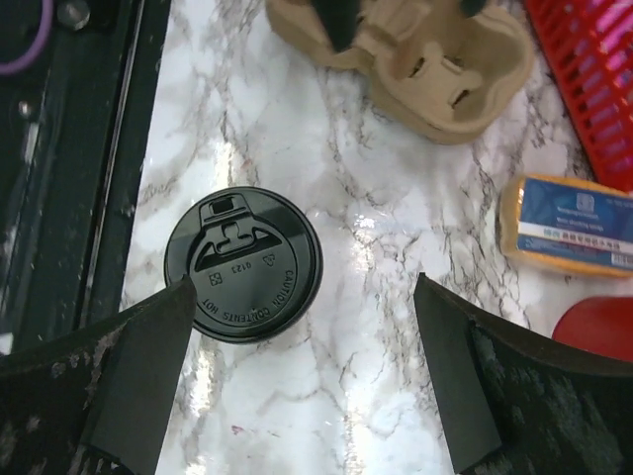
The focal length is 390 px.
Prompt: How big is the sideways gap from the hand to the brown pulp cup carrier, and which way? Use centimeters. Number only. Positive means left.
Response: -11.6

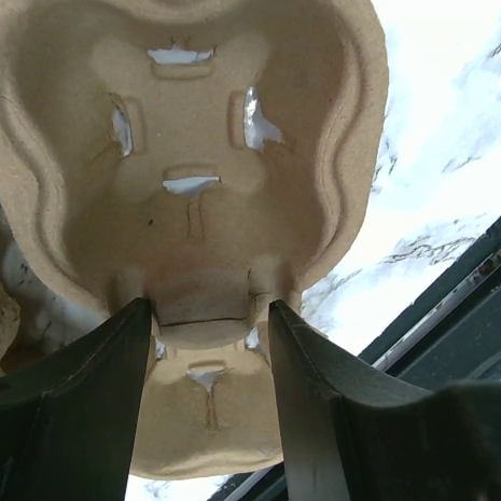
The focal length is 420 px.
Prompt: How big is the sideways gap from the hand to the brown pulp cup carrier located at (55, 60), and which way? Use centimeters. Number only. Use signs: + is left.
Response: 3.9

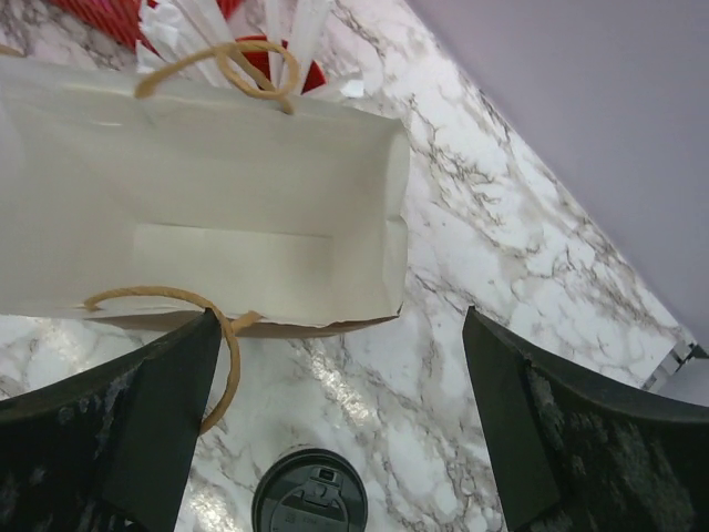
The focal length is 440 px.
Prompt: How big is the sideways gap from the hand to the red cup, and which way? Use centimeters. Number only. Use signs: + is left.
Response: 2.7

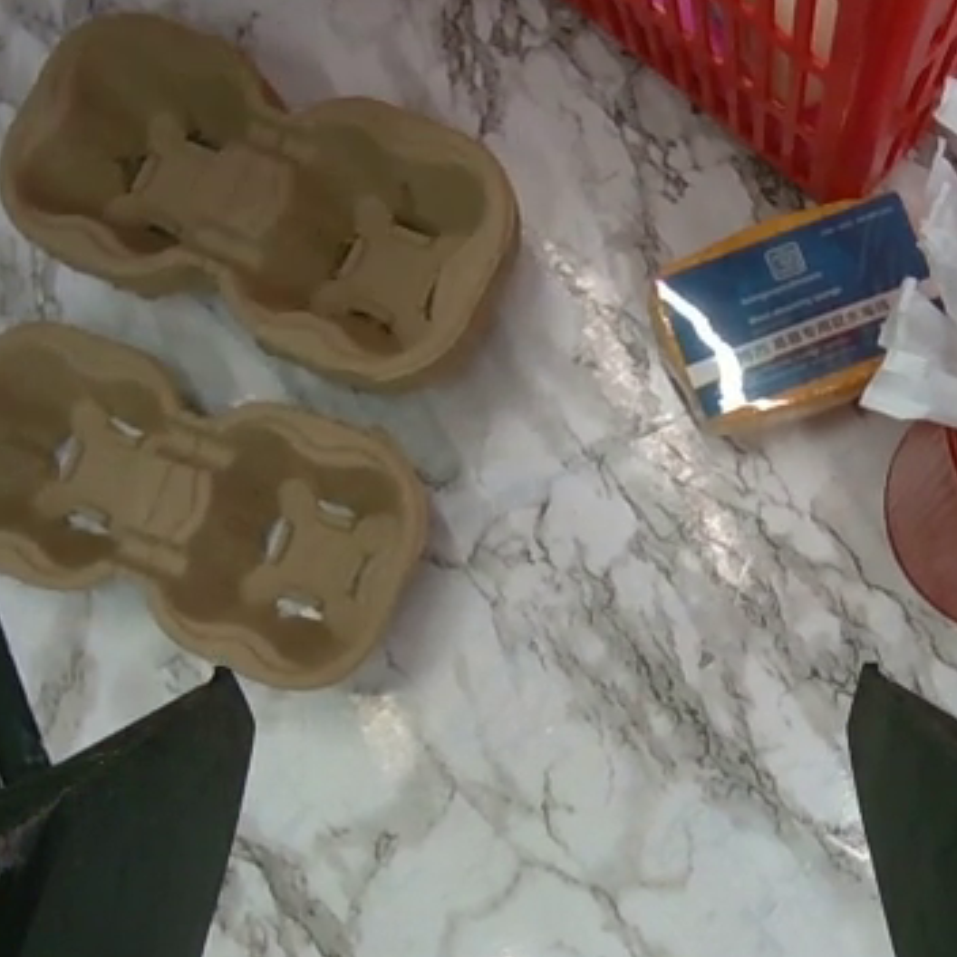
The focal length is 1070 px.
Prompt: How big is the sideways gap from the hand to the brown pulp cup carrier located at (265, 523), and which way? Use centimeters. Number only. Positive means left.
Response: 13.1

